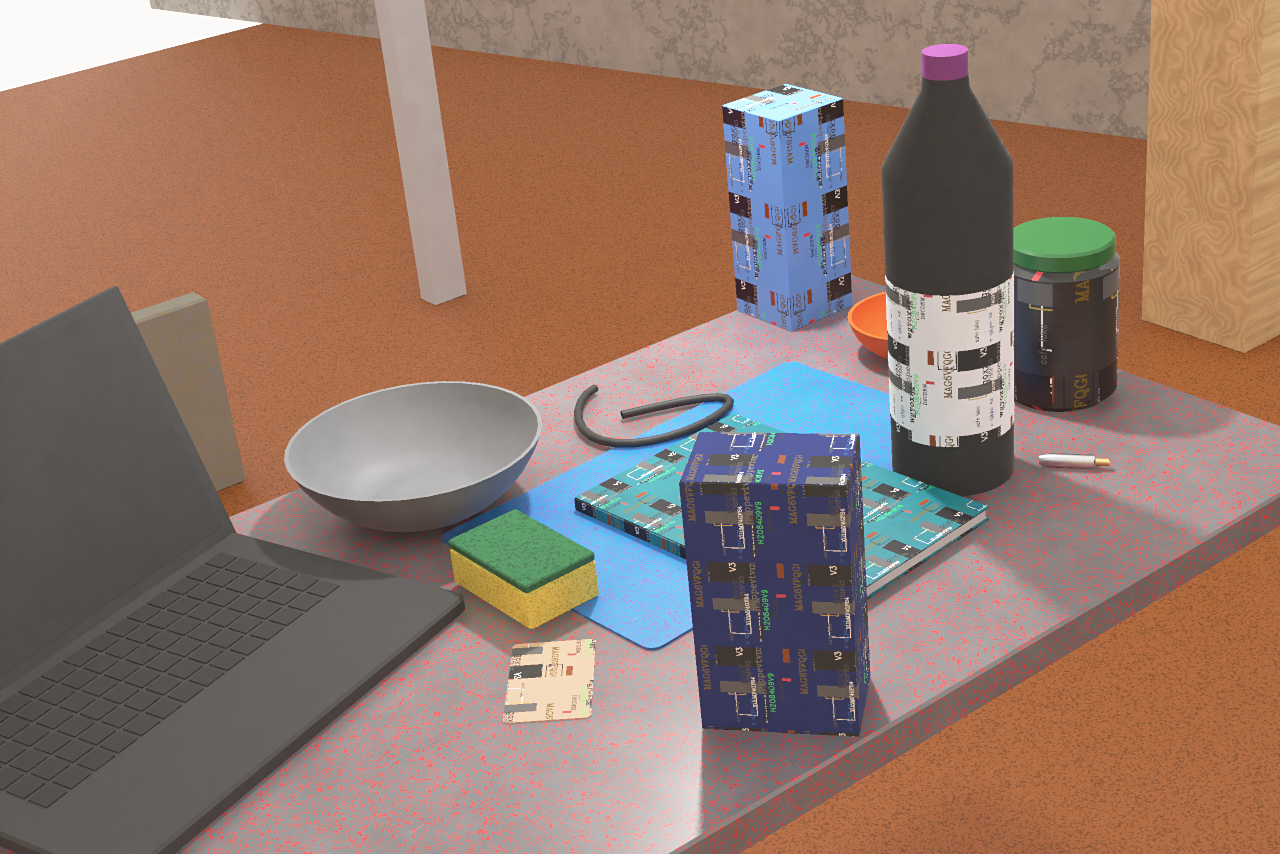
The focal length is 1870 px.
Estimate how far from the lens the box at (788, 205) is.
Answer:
5.1 feet
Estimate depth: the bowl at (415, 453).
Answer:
4.7 feet
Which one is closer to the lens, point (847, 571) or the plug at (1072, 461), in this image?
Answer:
Point (847, 571)
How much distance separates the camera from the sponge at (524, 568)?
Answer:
4.0 feet
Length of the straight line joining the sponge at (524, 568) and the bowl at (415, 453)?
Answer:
0.8 feet
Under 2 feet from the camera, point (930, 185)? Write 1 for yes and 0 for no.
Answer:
0
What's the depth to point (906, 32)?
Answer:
14.8 feet
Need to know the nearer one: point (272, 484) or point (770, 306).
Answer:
Point (770, 306)
